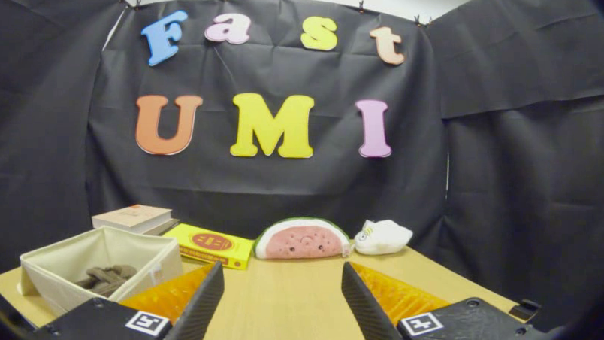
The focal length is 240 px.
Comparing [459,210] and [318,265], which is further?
[459,210]

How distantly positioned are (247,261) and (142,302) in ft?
1.920

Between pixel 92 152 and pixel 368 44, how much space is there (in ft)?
5.181

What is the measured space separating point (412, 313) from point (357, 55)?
4.261 ft

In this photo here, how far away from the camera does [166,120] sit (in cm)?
98.2

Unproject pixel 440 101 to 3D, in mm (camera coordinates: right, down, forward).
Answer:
(774, -419, 1132)

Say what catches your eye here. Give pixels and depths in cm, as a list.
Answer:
- flat yellow box (209,245): 62.5 cm
- small white plush (382,237): 73.0 cm
- watermelon-slice plush (303,239): 71.4 cm
- storage box (105,263): 35.2 cm
- black cloth wall (270,192): 103.6 cm

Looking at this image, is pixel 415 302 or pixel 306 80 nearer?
pixel 415 302

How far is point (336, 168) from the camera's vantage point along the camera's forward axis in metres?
1.075

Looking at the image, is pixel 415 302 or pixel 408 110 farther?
pixel 408 110

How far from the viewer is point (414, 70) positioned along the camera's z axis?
1.113m

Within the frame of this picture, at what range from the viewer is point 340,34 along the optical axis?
3.633 feet

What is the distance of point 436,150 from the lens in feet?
3.658

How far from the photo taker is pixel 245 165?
3.385 feet

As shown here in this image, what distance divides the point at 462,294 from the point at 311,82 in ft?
3.674

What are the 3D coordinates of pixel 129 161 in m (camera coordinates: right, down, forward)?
(-0.801, -0.035, 0.919)

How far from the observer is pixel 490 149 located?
0.858 m

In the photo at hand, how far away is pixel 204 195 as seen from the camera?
0.990 meters
